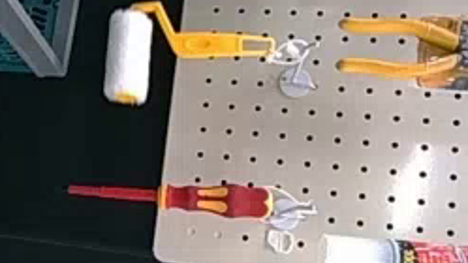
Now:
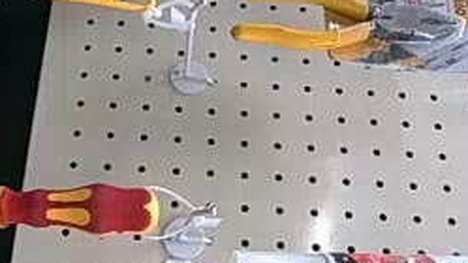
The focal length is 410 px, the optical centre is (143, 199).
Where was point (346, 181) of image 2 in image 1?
[423, 173]
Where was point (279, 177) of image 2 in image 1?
[364, 169]
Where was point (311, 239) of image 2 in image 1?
[386, 220]
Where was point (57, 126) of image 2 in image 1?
[188, 124]
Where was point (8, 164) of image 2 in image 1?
[148, 150]
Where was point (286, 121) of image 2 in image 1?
[376, 121]
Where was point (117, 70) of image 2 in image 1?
[235, 76]
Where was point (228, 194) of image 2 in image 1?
[320, 181]
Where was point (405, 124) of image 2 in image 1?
out of view
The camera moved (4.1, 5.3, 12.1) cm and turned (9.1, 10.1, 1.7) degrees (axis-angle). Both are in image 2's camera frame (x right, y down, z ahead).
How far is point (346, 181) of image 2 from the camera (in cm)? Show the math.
Same point in image 1: (423, 173)
Lens distortion: small
Corrected for the turn = (423, 173) rotated by (-9.1, -10.1, -1.7) degrees = (328, 231)
Disparity in y = 231 − 181 = 50 px
Pixels from centre = 231 − 199 = 32 px
Depth = (focal length × move down − pixels from centre × move ahead) / disparity = (410 × 5.3 − 32 × 12.1) / 50 = (2173 − 387.2) / 50 = 1785.8 / 50 = 35.7 cm
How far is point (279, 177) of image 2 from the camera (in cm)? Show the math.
Same point in image 1: (364, 169)
Lens distortion: small
Corrected for the turn = (364, 169) rotated by (-9.1, -10.1, -1.7) degrees = (278, 229)
Disparity in y = 229 − 177 = 52 px
Pixels from centre = 229 − 199 = 30 px
Depth = (focal length × move down − pixels from centre × move ahead) / disparity = (410 × 5.3 − 30 × 12.1) / 52 = (2173 − 363) / 52 = 1810 / 52 = 34.8 cm
